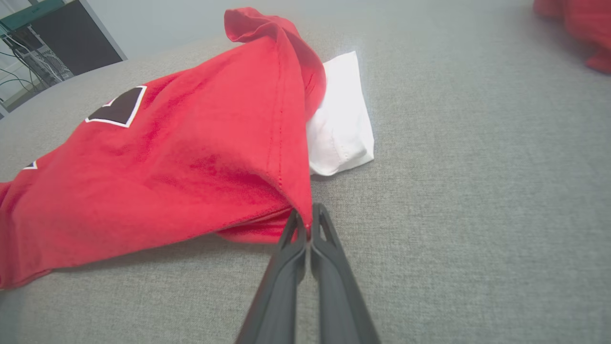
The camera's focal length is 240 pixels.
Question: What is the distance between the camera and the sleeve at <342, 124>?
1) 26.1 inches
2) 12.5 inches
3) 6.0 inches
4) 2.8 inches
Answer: 3)

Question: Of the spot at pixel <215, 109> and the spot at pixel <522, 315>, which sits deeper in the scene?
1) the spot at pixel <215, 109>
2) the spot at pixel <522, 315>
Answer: 1)

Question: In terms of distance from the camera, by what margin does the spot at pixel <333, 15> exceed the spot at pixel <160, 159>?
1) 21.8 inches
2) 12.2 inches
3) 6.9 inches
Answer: 3)

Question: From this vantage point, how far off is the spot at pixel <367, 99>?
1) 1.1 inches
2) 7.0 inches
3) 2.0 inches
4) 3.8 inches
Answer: 2)

